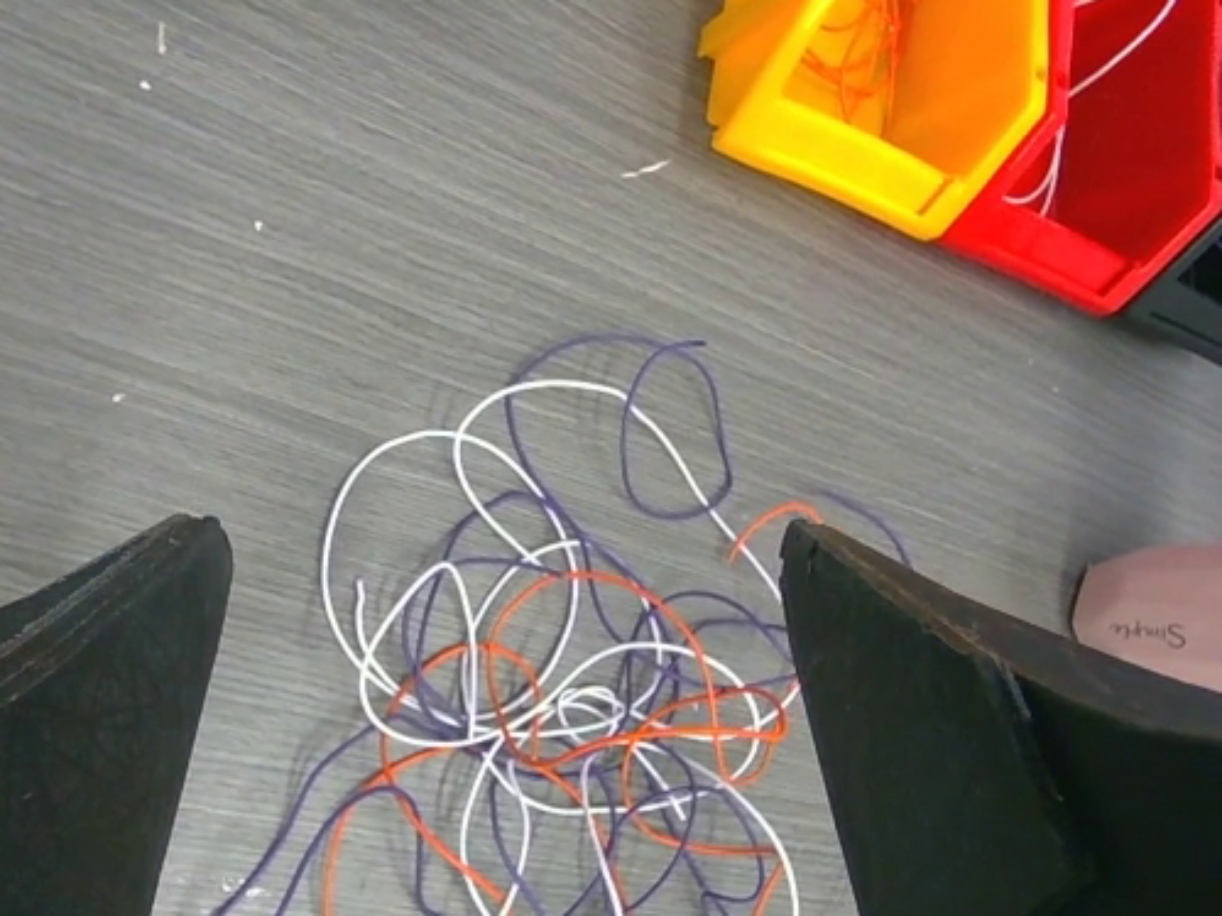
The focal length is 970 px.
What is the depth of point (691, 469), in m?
0.384
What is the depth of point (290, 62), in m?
0.329
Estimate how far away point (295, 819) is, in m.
0.300
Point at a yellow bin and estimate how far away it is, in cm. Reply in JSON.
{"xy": [877, 42], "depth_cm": 44.7}
